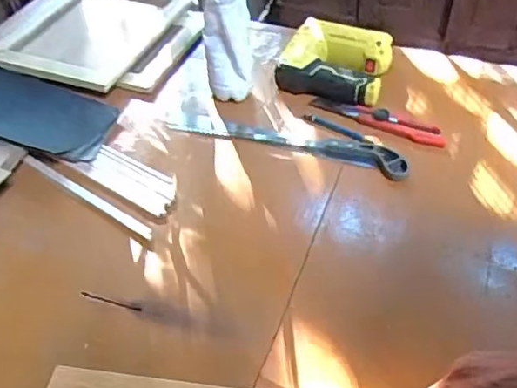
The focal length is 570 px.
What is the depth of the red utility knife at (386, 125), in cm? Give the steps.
Opposite edges: (316, 98), (446, 141)
Actual size across the view ~ 19.1 cm
Size in the image = sqrt((446 - 316)**2 + (141 - 98)**2) = 137 px
Depth = focal length * actual size / size in the image = 570 * 19.1 / 137 = 79.5 cm
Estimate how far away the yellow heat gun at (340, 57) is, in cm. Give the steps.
Opposite edges: (282, 51), (386, 72)
Actual size across the view ~ 15.9 cm
Size in the image = sqrt((386 - 282)**2 + (72 - 51)**2) = 106 px
Depth = focal length * actual size / size in the image = 570 * 15.9 / 106 = 85.5 cm
